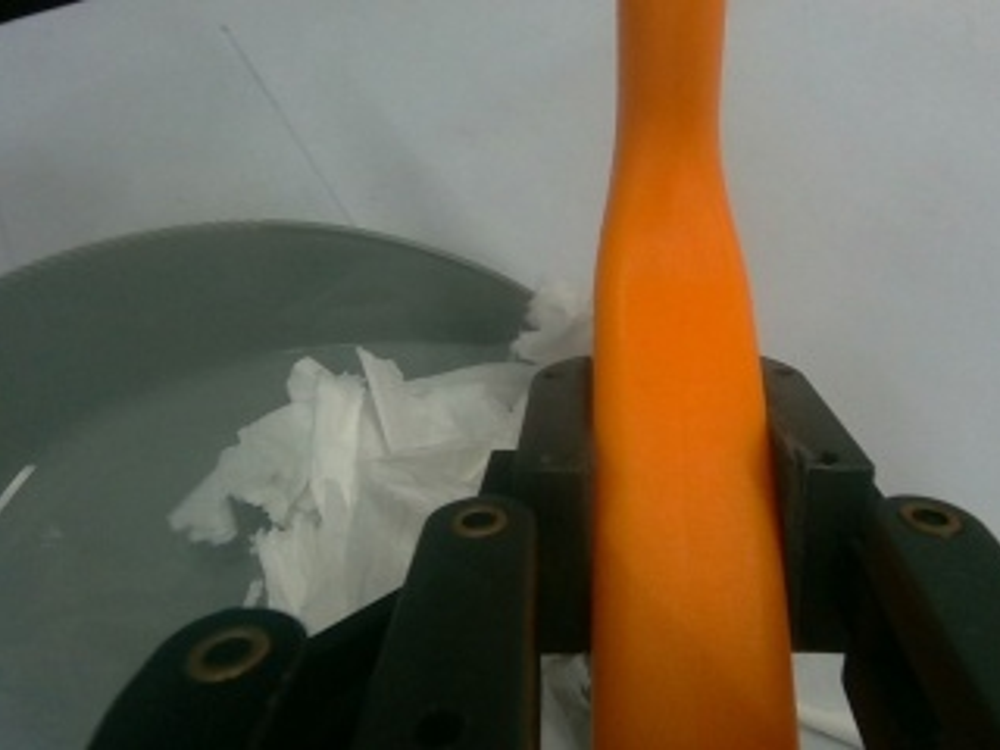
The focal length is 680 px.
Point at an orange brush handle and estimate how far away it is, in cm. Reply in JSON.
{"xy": [692, 645], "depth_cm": 7.2}
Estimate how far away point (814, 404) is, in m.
0.09
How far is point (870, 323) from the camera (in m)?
0.19
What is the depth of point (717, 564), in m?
0.08
